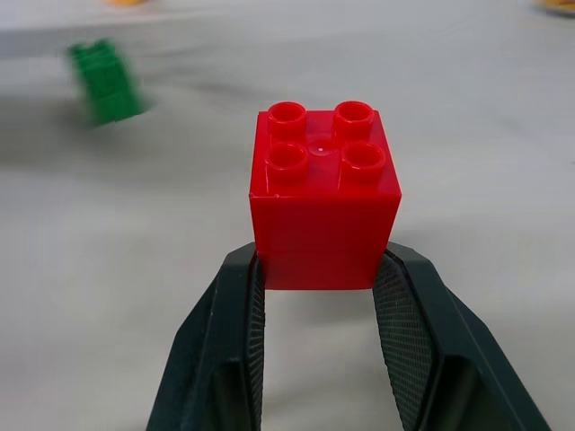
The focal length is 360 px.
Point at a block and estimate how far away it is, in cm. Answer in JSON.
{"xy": [326, 193], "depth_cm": 7.3}
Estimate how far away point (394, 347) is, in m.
0.076
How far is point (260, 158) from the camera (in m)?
0.080
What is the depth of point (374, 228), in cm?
7.8
